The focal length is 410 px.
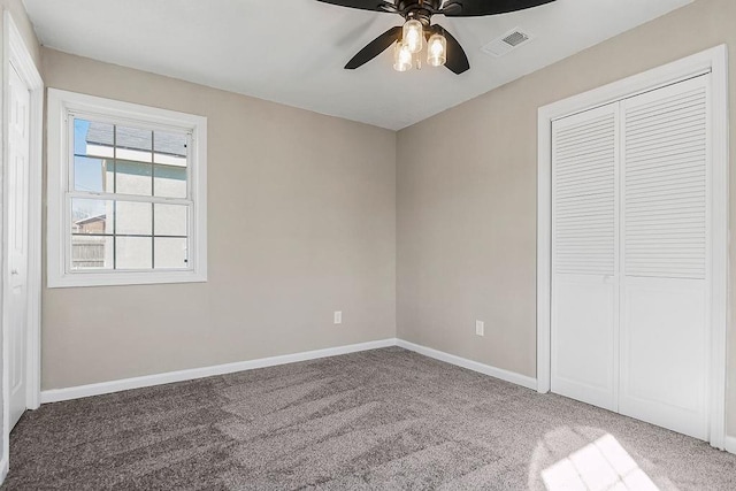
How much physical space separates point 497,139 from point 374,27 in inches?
58.0

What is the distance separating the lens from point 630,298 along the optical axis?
2.62 meters

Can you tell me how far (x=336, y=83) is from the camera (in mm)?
3422

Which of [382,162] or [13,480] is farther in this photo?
[382,162]

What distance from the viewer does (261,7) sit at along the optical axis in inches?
94.0

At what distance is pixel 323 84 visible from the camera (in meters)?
3.44

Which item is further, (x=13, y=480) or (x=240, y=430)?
(x=240, y=430)

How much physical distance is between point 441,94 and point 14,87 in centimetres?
300

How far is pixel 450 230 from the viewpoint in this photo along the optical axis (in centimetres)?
396

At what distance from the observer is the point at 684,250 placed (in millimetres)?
2375

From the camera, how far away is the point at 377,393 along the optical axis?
305 centimetres

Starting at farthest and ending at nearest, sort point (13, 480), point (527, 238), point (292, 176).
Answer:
point (292, 176), point (527, 238), point (13, 480)

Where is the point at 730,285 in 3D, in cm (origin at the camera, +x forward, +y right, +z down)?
(216, 190, 21)

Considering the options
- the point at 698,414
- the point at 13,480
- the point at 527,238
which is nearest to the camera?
the point at 13,480

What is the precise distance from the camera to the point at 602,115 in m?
2.79

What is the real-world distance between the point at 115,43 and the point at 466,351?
3638 millimetres

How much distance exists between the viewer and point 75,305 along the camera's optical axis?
295 cm

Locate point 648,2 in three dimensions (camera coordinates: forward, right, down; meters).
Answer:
(2.32, 1.58, -1.37)

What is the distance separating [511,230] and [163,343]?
2.94m

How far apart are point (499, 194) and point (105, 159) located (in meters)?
3.17

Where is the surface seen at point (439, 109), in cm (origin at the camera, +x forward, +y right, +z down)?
(401, 70, -132)

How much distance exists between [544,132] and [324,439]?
263 cm
